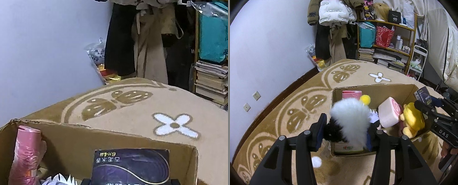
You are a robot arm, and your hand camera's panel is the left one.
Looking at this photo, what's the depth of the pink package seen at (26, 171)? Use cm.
20.1 cm.
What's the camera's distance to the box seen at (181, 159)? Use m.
0.169 m.
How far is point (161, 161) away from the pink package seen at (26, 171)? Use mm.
177 mm.
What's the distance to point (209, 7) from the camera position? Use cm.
82.1 cm.
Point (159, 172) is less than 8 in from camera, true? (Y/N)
Y.
